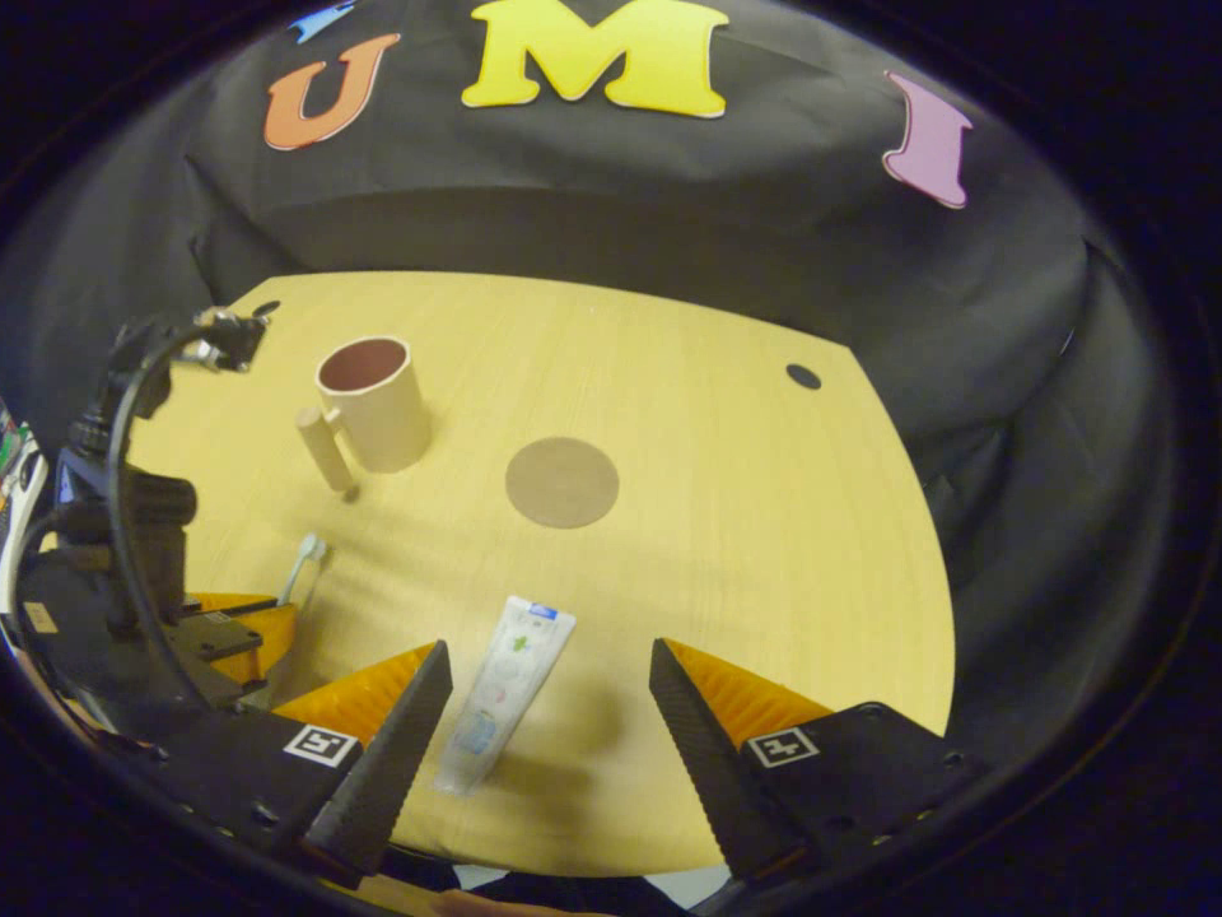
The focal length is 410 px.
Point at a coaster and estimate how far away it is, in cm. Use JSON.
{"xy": [561, 482], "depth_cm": 32.7}
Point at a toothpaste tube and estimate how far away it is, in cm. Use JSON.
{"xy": [502, 694], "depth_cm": 20.5}
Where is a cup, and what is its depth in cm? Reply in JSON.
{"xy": [372, 401], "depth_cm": 25.7}
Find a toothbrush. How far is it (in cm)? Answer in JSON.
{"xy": [308, 550], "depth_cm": 24.9}
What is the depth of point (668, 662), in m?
0.125
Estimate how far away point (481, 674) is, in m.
0.214
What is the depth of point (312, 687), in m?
0.198
